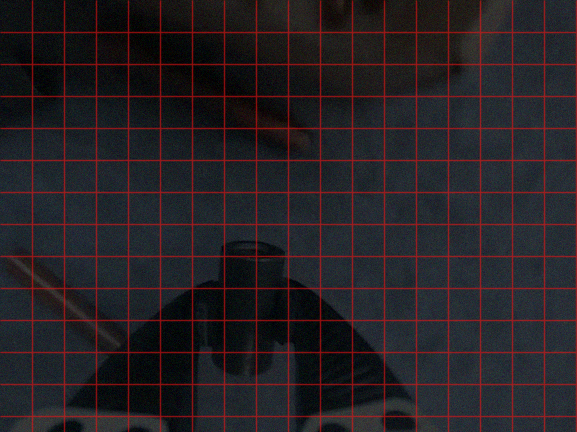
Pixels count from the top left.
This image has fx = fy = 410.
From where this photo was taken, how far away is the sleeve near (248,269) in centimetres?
11 cm.
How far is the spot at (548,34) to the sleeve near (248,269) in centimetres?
12 cm.
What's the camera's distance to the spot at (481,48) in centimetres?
7 cm.
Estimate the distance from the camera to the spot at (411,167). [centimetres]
14 cm.
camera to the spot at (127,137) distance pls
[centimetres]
14 cm.
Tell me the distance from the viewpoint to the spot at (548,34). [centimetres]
13 cm.
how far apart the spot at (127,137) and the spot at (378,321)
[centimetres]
11 cm.
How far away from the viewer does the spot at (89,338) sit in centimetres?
15 cm.
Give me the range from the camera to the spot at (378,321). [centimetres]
15 cm.
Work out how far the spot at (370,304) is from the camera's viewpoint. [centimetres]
15 cm.
